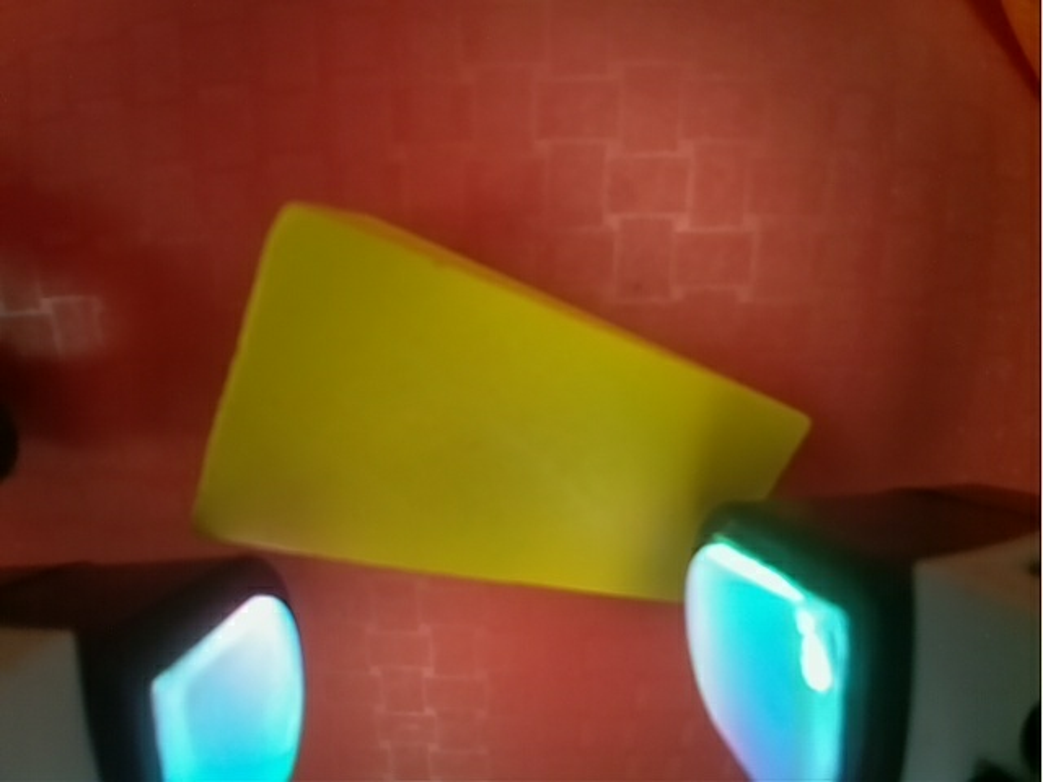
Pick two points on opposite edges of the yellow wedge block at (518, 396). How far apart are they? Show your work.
True span ≈ 3.9 cm
Edge pixels: (466, 576), (547, 299)
Span in the image = sqrt((547 - 466)^2 + (576 - 299)^2) = 289 px
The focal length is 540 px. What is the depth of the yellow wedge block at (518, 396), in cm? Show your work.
Depth = focal length * true span / span in the image = 540 * 3.9 / 289 = 7.3 cm
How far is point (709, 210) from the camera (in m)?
0.072
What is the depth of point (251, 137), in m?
0.071
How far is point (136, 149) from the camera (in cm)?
7.1
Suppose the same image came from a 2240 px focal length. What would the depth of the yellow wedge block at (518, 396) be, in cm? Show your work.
Depth = focal length * true span / span in the image = 2240 * 3.9 / 289 = 30.2 cm
